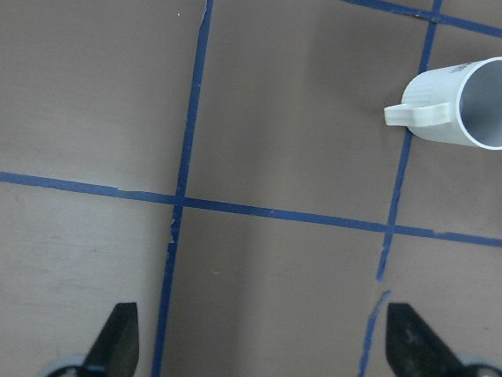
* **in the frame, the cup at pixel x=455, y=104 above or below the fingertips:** above
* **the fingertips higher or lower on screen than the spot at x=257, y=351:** higher
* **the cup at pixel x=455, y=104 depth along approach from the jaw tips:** 21 cm
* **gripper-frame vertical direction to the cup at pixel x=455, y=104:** up
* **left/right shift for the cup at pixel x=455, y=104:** right 18 cm
